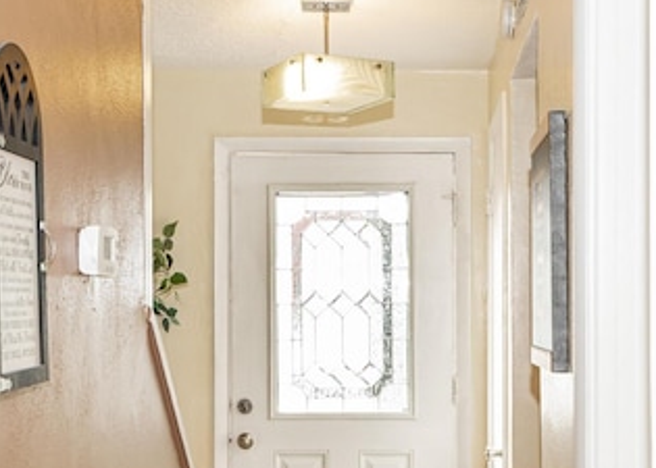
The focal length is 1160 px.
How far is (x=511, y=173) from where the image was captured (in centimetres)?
370

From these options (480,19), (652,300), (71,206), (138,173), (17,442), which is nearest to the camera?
(652,300)

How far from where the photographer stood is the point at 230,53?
4451 mm

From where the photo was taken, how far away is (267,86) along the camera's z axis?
11.2ft

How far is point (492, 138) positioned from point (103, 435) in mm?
2650

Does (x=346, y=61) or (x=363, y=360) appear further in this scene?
(x=363, y=360)

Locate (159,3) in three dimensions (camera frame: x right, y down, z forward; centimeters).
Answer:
(-54, -74, 377)

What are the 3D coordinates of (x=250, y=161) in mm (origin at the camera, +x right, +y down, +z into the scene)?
(-315, -298, 4791)

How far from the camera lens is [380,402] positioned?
470cm

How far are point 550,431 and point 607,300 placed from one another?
0.76 m

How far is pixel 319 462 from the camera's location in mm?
4684

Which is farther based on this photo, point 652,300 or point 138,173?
point 138,173

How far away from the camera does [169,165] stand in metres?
4.79

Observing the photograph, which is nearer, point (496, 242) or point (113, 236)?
point (113, 236)

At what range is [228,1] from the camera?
12.2 ft

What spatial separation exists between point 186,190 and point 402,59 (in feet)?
3.37

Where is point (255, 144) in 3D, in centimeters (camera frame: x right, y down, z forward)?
(-30, -36, 477)

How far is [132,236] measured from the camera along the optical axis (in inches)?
99.2

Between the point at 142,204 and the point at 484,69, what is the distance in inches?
97.0

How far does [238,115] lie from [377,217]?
2.32ft

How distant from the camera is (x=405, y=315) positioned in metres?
4.74

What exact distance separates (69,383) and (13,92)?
540mm

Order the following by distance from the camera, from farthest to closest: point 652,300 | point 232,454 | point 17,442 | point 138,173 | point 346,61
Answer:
point 232,454
point 346,61
point 138,173
point 17,442
point 652,300
